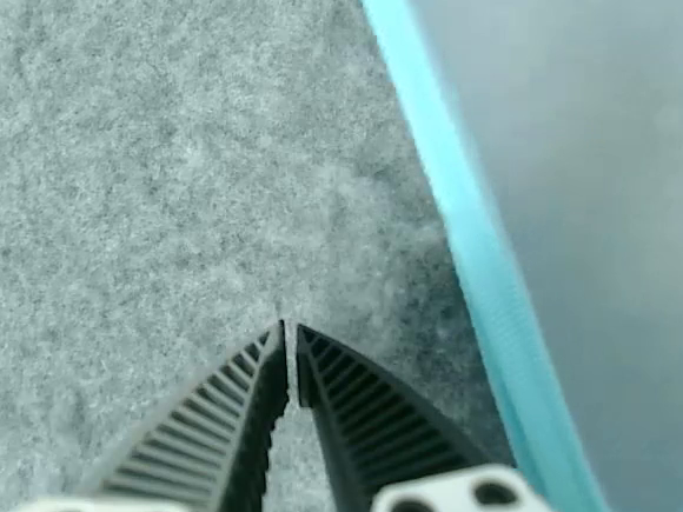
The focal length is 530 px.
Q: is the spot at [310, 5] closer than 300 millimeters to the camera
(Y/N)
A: Y
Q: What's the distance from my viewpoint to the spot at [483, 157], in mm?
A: 145 millimeters
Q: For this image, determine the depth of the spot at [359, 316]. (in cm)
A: 14.9 centimeters
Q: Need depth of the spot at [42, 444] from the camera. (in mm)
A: 170 millimeters
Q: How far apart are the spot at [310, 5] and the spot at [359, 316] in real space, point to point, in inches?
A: 3.8 inches
